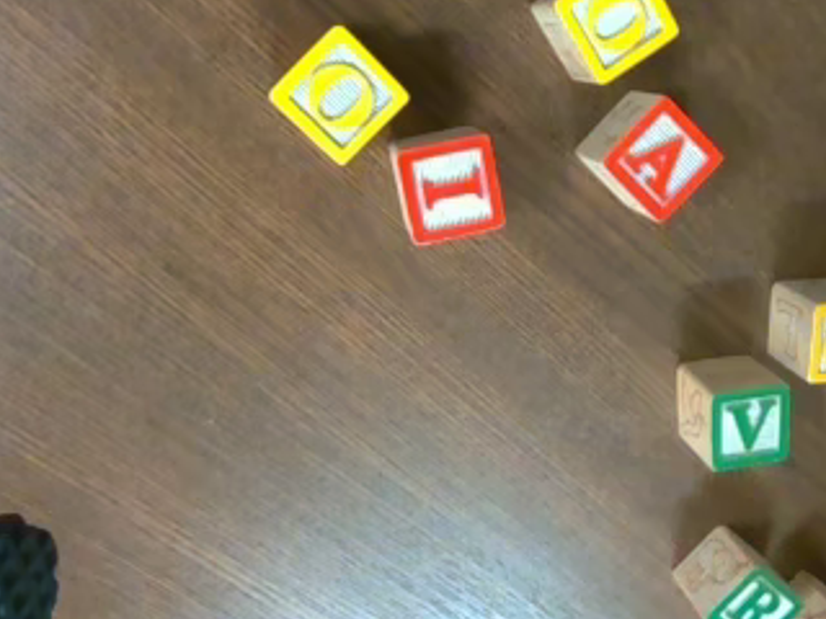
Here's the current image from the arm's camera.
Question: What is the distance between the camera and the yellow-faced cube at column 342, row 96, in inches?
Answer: Around 9.8 inches.

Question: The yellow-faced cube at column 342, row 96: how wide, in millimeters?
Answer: I'd say 30 millimeters.

